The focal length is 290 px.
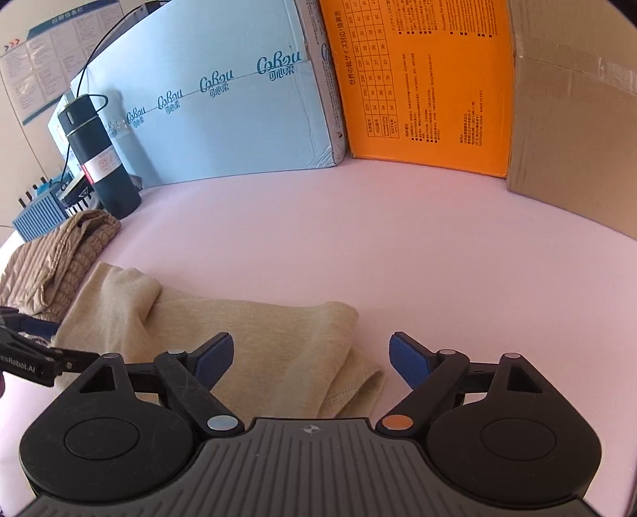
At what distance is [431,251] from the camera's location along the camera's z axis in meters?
0.223

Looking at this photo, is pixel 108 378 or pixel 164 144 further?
pixel 164 144

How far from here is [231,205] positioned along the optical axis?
35.2 centimetres

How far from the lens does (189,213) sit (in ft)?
1.202

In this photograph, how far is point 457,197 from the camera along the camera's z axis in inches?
10.43

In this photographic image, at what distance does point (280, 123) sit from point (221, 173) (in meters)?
0.138

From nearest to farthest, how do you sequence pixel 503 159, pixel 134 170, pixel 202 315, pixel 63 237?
pixel 202 315 < pixel 503 159 < pixel 63 237 < pixel 134 170

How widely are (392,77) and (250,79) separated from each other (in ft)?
0.533

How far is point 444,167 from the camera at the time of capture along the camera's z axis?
305mm

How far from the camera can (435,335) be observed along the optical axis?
0.561ft

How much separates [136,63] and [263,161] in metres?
0.256

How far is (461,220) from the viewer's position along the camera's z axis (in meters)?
0.240

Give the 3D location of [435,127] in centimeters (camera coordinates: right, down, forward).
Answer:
(13.8, -15.1, 27.9)

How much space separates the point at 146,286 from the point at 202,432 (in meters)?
0.223

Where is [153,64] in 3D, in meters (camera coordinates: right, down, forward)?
(-0.216, -0.280, 0.301)

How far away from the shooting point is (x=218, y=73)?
296 mm

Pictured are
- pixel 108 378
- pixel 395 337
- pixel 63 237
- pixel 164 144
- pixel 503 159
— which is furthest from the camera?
pixel 164 144

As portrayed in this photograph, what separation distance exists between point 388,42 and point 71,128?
456 millimetres

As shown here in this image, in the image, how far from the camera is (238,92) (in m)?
0.311

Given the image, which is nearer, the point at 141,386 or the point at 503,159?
the point at 141,386

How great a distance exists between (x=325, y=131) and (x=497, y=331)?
27.8cm

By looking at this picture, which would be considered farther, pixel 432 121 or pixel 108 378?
pixel 432 121

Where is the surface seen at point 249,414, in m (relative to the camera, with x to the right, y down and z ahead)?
(-0.034, 0.086, 0.155)
